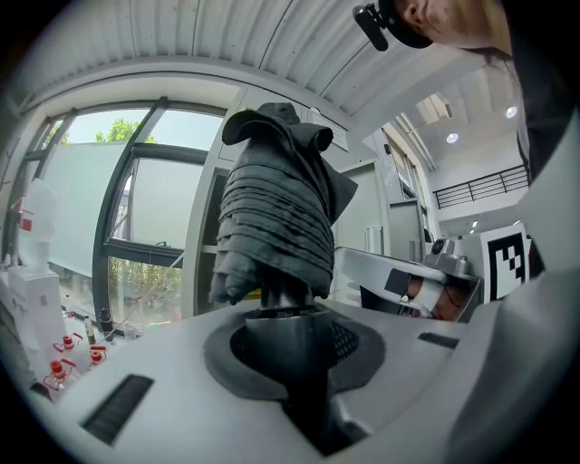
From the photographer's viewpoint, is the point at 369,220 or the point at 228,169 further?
the point at 228,169

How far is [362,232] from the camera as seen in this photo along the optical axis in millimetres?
263

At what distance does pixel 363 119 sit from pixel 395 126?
3260 mm

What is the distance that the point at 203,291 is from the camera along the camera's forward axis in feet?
0.972

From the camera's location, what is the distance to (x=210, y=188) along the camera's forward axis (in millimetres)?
323

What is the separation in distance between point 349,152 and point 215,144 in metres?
0.604

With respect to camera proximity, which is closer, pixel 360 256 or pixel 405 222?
pixel 360 256

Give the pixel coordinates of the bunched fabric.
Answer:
(276,226)

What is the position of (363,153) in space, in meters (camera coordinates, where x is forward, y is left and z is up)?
(0.677, -0.427, 0.456)

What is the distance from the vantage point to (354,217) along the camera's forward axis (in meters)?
0.284

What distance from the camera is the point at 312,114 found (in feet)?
1.762

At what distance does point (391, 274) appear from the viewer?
0.291ft

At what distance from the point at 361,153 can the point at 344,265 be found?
79.8 cm

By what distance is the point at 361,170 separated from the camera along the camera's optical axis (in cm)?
28.1

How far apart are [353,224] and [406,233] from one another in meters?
0.316

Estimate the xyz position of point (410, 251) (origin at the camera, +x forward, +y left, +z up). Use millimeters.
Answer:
(392, -429, -71)

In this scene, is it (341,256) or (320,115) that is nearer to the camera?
(341,256)

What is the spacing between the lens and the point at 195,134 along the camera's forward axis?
99.3 cm
